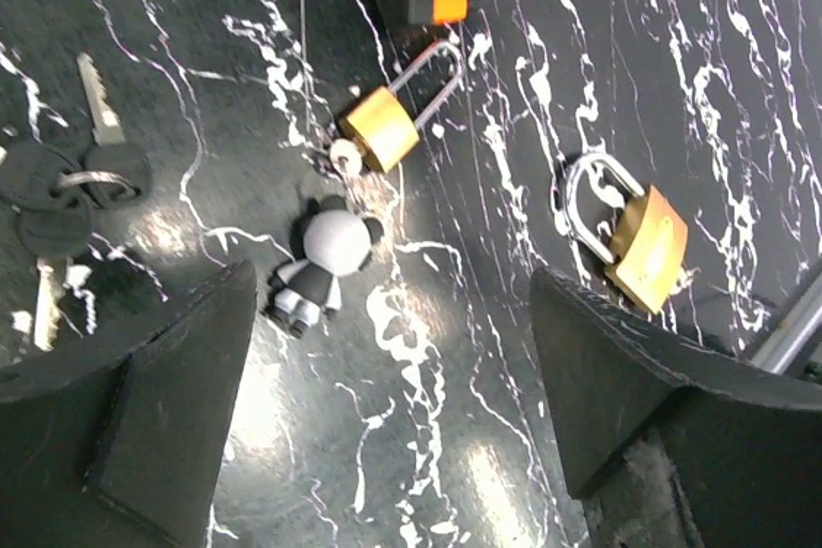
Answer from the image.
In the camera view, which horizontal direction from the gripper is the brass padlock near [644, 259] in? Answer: right
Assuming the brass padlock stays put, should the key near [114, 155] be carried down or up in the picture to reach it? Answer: down
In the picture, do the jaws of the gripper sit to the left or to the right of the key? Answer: right
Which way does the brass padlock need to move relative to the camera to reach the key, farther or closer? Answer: closer
